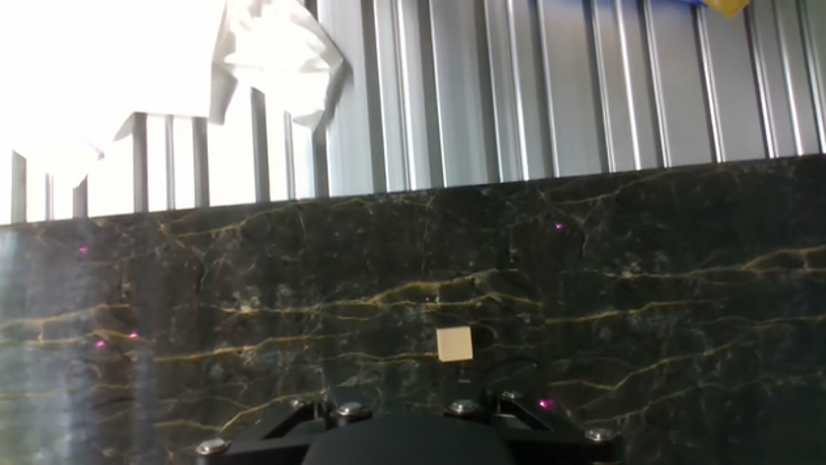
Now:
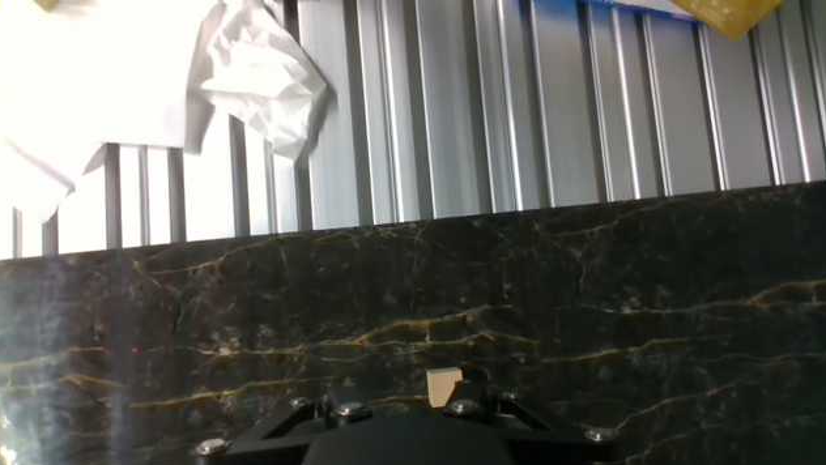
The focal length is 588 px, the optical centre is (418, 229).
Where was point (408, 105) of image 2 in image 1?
[420, 79]
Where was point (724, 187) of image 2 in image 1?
[721, 159]
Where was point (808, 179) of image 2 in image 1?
[801, 152]
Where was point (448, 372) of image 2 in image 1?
[457, 330]
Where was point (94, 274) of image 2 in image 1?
[122, 236]
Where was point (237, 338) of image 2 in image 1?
[257, 297]
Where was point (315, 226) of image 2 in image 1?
[331, 193]
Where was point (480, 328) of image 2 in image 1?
[487, 290]
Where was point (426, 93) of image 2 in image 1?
[437, 68]
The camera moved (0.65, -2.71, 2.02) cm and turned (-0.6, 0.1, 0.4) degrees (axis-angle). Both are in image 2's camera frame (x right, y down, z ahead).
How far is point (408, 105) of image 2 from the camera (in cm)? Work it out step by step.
Match in image 1: (420, 79)
Lens distortion: small
Corrected for the turn = (420, 79) rotated by (0.6, -0.1, -0.4) degrees = (418, 72)
Parallax in y = 72 - 105 = -33 px
Pixels from centre = 72 - 229 = -157 px
Depth = (focal length · move down - pixels from centre · move ahead) / parallax = (588 · (-2.71) - (-157) · 2.02) / (-33) = (-1593.48 - (-317.14)) / (-33) = -1276.34 / (-33) = 38.7 cm
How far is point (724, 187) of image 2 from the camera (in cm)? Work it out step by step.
Match in image 1: (721, 159)
Lens distortion: small
Corrected for the turn = (721, 159) rotated by (0.6, -0.1, -0.4) degrees = (720, 151)
Parallax in y = 151 - 187 = -36 px
Pixels from centre = 151 - 229 = -78 px
Depth = (focal length · move down - pixels from centre · move ahead) / parallax = (588 · (-2.71) - (-78) · 2.02) / (-36) = (-1593.48 - (-157.56)) / (-36) = -1435.92 / (-36) = 39.9 cm
